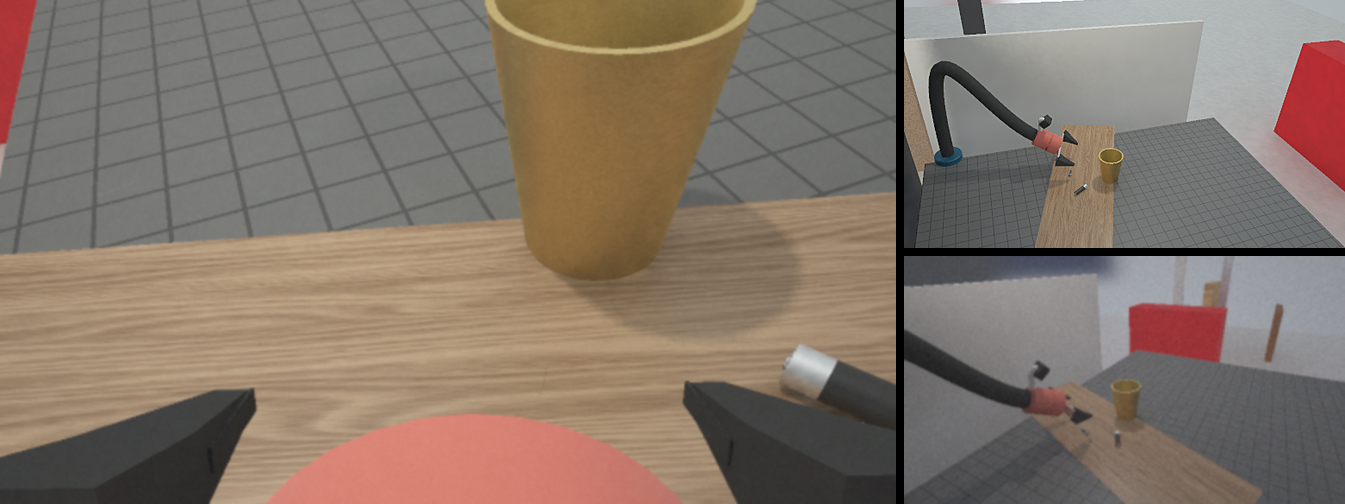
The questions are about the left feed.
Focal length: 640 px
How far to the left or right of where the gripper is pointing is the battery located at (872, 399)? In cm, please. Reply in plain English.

To line the gripper up with the battery located at (872, 399), it needs to move 12.0cm to the right.

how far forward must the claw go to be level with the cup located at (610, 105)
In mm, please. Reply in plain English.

The axial distance from the jaws to the cup located at (610, 105) is 60mm.

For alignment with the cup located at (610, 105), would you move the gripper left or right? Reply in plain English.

In the photo, the cup located at (610, 105) is found to the right of the gripper.

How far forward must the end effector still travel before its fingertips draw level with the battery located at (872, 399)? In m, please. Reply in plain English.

The fingertips would draw level with the battery located at (872, 399) after a forward move of 0.039m.

